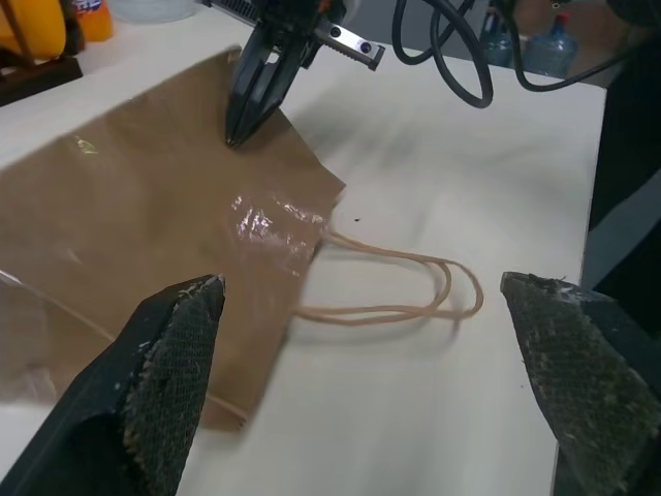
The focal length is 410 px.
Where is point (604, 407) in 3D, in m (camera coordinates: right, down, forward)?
(0.045, 0.025, 0.065)

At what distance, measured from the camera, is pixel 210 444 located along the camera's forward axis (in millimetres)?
174

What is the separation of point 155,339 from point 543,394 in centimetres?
7.6

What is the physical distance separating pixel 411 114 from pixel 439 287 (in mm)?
241

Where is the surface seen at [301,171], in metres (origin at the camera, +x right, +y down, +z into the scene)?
(-0.020, -0.057, 0.287)

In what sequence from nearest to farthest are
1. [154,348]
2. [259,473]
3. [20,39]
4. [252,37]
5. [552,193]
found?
[154,348] → [259,473] → [252,37] → [552,193] → [20,39]

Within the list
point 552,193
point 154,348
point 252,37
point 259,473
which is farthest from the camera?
point 552,193

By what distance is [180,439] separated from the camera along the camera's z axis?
7.3cm

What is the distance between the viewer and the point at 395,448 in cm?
17.7

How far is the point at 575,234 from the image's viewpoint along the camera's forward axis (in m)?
0.30

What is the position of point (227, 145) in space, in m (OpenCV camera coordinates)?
(-0.062, -0.065, 0.248)

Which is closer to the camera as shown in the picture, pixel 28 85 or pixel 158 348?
pixel 158 348

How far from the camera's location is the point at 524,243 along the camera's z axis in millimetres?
284

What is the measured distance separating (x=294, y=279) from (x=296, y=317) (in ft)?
0.08

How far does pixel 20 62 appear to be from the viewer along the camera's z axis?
0.43 metres

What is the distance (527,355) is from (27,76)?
529 mm

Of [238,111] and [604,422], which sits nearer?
[604,422]

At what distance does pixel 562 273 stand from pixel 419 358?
0.12 metres

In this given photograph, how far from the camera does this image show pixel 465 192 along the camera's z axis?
0.33m

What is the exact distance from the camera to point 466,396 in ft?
0.65

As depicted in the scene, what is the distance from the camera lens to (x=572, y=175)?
354 millimetres

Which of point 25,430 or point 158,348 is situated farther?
point 25,430

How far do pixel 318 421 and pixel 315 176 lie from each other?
171 mm
